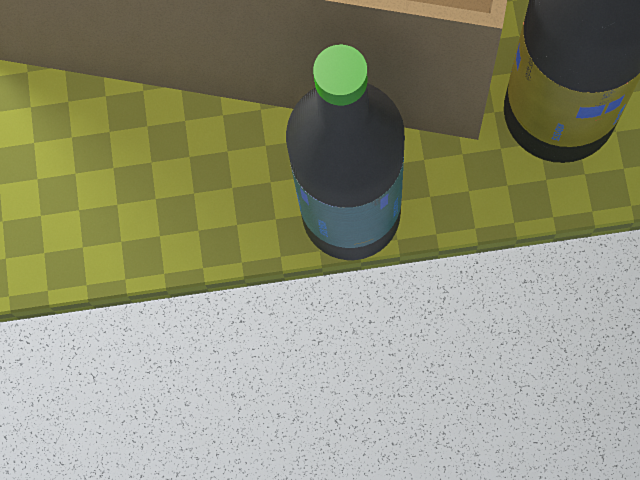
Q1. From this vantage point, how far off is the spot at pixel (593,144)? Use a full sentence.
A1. From where the picture was taken, the spot at pixel (593,144) is about 1.04m away.

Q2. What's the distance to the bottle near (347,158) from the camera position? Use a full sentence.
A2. The depth of the bottle near (347,158) is 0.85m.

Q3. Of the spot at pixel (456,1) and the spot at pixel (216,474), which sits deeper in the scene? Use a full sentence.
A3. Seen from the camera, of the spot at pixel (456,1) and the spot at pixel (216,474) the further one is the spot at pixel (216,474).

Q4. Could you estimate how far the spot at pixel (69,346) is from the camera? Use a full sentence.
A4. Looking through the camera, the spot at pixel (69,346) is about 2.01m away.

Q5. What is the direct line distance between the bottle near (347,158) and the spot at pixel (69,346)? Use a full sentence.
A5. The bottle near (347,158) and the spot at pixel (69,346) sit about 1.23m from each other.

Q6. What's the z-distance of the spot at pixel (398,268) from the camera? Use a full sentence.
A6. In camera coordinates, the spot at pixel (398,268) has a depth of 2.01m.

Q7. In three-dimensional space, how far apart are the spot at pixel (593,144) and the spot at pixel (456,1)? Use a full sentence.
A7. The vector from the spot at pixel (593,144) to the spot at pixel (456,1) has a length of 0.16m.

